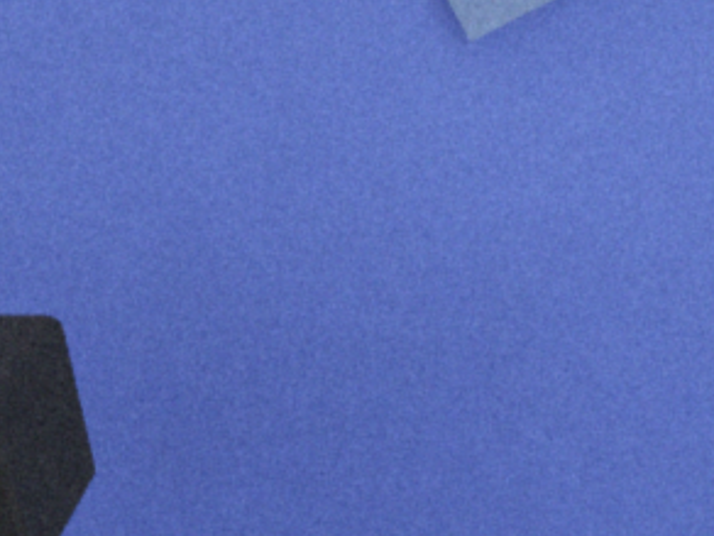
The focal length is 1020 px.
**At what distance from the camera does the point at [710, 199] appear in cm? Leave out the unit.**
23.7

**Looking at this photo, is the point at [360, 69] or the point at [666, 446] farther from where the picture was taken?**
point at [666, 446]

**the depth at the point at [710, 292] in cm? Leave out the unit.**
25.0

